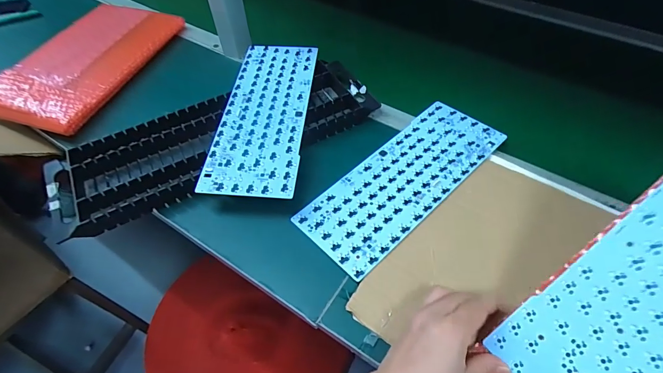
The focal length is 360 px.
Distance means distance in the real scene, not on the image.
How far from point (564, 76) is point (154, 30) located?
0.824m

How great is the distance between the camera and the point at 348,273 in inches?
15.99

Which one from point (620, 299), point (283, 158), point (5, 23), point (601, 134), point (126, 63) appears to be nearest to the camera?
point (620, 299)

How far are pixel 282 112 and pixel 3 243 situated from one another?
476mm

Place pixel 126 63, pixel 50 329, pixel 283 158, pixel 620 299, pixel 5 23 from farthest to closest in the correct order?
pixel 50 329, pixel 5 23, pixel 126 63, pixel 283 158, pixel 620 299

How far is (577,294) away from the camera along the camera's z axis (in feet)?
1.063

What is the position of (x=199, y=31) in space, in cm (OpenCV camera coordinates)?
(-27.1, -31.8, 73.8)

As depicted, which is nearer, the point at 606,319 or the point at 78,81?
the point at 606,319

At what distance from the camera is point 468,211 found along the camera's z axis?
45.5cm

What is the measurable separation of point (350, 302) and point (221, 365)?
750mm

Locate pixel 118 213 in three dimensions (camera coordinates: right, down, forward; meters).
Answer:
(-0.266, 0.034, 0.447)

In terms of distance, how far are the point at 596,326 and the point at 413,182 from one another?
0.797 ft

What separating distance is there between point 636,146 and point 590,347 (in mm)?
550

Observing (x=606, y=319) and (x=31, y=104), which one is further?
(x=31, y=104)

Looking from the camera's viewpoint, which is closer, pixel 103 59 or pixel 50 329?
pixel 103 59

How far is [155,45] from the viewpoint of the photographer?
0.673m

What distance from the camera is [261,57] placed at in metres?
0.606

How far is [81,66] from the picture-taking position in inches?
24.61

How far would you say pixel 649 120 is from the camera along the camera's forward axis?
0.654 meters

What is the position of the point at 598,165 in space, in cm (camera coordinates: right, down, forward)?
(54.4, -4.2, 73.1)

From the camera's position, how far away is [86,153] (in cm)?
49.8

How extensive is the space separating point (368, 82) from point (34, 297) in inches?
33.35

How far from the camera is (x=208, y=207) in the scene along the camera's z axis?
0.481 m
